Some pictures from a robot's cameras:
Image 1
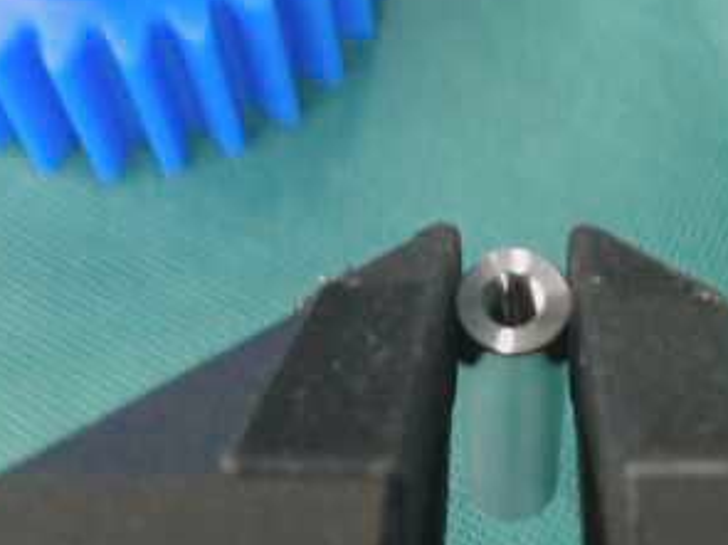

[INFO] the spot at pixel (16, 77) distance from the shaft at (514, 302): 10.1 centimeters.
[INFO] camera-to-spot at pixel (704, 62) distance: 24.1 centimeters.
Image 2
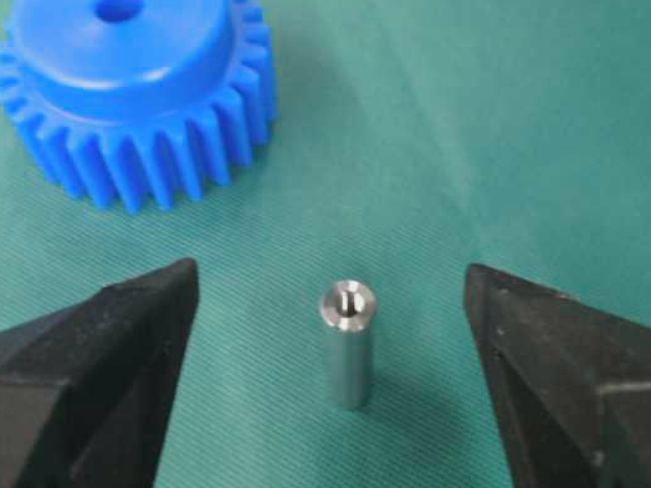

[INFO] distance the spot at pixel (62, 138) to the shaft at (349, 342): 10.4 centimeters.
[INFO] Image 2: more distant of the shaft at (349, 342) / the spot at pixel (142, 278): The shaft at (349, 342).
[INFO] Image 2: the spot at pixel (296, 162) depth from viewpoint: 24.7 centimeters.
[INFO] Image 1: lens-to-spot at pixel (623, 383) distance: 11.0 centimeters.
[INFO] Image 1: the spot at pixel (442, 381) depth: 13.8 centimeters.
